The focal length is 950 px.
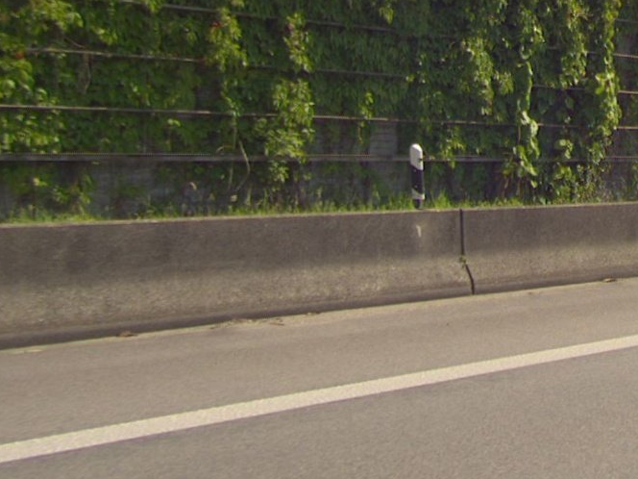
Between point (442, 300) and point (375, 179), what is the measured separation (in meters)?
2.56

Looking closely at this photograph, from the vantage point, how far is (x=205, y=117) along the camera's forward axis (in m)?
10.6

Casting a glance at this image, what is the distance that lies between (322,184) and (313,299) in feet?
8.81

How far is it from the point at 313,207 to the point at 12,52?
355 centimetres

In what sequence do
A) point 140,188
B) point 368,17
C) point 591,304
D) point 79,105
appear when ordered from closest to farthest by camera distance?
point 591,304
point 79,105
point 140,188
point 368,17

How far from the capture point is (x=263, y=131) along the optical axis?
35.3ft

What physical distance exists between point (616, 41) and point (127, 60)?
289 inches

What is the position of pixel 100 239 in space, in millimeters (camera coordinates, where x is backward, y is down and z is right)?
(-8335, -15, -1724)

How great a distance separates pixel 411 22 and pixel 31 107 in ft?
14.2

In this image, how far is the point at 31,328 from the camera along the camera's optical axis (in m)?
7.91

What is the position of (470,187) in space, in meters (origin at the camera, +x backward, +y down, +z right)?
(-12.46, -0.65, 2.00)

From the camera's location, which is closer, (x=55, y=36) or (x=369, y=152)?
(x=55, y=36)

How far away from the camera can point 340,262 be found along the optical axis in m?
9.39

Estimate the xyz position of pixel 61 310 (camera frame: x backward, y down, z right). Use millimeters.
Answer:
(-8073, 510, -1948)

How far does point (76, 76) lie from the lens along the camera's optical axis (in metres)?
9.86

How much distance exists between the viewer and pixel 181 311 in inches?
334

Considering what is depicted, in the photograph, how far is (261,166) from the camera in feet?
35.7

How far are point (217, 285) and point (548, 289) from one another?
12.0 feet

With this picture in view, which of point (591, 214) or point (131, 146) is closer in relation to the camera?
point (131, 146)

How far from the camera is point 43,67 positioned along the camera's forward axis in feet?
31.9

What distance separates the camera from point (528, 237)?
34.6 feet

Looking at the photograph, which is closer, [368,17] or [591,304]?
[591,304]

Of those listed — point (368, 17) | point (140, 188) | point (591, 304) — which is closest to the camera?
point (591, 304)
